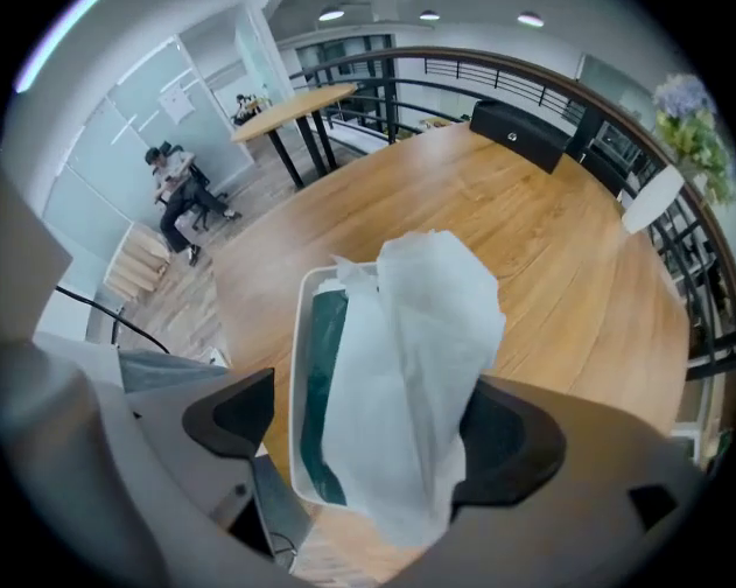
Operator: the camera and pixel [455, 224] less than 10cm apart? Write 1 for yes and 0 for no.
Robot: 0
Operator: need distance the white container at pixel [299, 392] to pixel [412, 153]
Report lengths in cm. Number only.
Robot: 47.8
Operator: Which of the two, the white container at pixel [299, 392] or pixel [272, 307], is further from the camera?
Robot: pixel [272, 307]
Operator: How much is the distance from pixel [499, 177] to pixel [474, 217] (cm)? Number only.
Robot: 15.0
